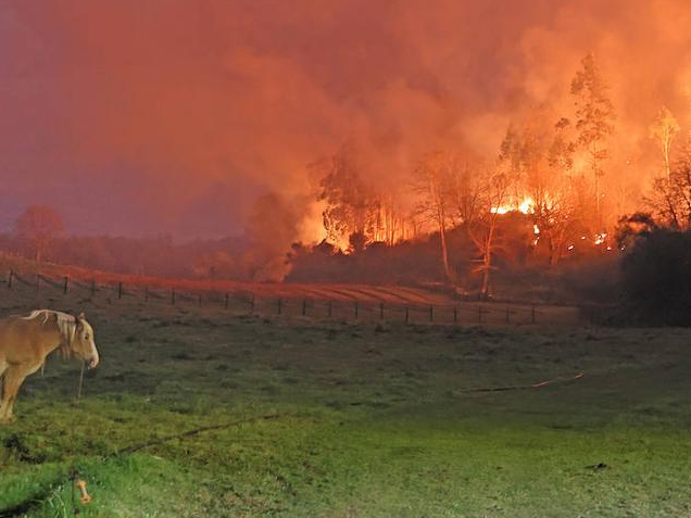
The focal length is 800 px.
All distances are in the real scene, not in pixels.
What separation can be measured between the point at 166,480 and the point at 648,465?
10129 millimetres

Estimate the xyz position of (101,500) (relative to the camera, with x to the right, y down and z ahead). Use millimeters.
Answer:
(-3443, 3378, 11250)

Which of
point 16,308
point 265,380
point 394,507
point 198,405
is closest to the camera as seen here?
point 394,507

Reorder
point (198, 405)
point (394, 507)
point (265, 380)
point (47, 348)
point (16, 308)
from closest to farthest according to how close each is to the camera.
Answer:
point (394, 507), point (47, 348), point (198, 405), point (265, 380), point (16, 308)

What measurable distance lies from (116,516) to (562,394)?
1011 inches

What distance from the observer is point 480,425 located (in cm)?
2521

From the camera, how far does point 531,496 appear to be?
14661 millimetres

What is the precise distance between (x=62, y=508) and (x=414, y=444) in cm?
1189

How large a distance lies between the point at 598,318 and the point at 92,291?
4704cm

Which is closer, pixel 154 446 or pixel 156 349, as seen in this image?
pixel 154 446

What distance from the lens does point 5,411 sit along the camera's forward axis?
56.2 ft

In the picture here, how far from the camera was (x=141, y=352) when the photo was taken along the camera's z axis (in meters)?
39.1

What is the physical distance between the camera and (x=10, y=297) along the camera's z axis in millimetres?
60520

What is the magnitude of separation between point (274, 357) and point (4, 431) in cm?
2492

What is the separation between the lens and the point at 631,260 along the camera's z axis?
7540 cm

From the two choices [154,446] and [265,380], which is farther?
[265,380]

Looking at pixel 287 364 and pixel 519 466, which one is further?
pixel 287 364

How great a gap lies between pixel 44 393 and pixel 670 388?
24.5 metres

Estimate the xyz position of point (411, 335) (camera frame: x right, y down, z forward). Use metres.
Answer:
(4.25, 4.97, 53.55)

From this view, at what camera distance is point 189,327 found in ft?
168

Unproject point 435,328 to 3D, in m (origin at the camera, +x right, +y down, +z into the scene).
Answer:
(6.40, 4.97, 58.80)

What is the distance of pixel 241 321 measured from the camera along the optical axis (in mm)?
56703

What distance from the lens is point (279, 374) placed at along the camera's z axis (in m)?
35.2
